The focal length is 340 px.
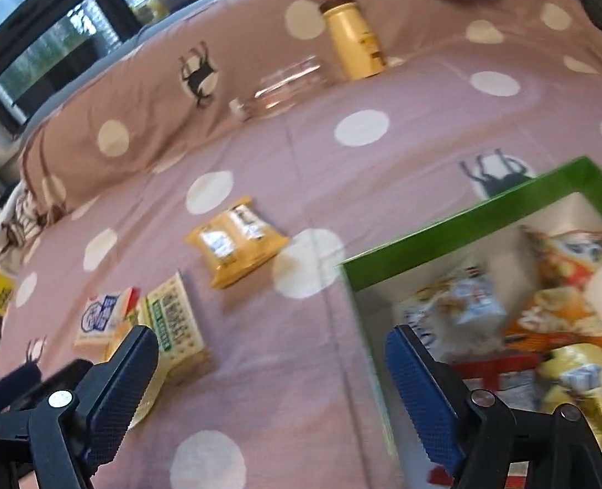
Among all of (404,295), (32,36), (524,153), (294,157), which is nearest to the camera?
(404,295)

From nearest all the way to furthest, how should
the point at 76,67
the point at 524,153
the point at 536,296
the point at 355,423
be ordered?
1. the point at 536,296
2. the point at 355,423
3. the point at 524,153
4. the point at 76,67

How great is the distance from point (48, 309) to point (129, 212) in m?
0.199

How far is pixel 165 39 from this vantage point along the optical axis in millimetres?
475

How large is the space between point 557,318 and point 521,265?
70 millimetres

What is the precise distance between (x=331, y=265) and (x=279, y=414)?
0.130 metres

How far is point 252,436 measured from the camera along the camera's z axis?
0.219 m

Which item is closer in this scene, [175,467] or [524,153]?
[175,467]

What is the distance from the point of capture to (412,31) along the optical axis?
0.458 meters

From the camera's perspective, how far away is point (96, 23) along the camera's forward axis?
86.6cm

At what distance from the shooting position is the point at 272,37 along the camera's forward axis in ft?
1.566

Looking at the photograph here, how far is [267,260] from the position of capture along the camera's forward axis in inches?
12.39

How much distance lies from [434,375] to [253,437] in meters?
0.184

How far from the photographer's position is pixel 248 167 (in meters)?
0.422

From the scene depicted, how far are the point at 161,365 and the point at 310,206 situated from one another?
0.208 meters

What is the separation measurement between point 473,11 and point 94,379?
0.666 meters

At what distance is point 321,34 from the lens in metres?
0.475

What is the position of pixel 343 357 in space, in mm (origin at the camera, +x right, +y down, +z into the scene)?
(32, 82, 237)

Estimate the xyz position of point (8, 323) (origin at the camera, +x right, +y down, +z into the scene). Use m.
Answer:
(-0.504, 0.144, 0.419)

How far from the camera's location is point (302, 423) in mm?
215

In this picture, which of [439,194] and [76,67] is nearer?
[439,194]

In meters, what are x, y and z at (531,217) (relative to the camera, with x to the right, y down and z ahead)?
(0.166, -0.018, 0.204)

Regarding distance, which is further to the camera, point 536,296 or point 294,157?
point 294,157
